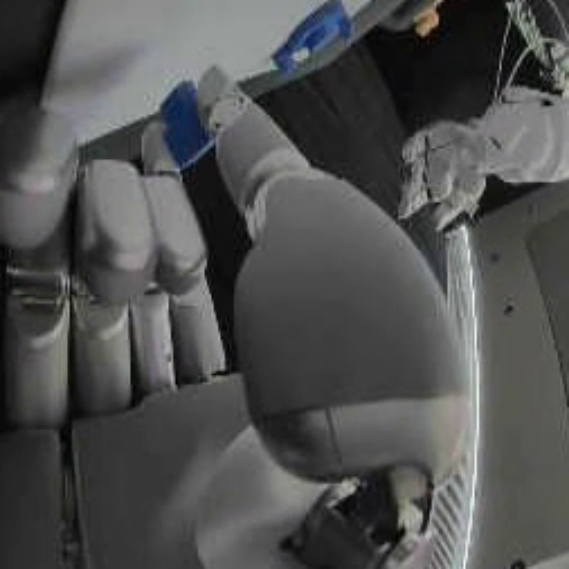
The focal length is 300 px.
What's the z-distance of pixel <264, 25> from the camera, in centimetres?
~18.1 centimetres

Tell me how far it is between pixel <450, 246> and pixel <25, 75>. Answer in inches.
~146.6 inches

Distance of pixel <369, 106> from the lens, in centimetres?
~195.9 centimetres

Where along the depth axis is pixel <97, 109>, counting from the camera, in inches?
~4.8 inches

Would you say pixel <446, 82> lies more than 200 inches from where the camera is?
No

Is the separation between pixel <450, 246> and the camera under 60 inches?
No

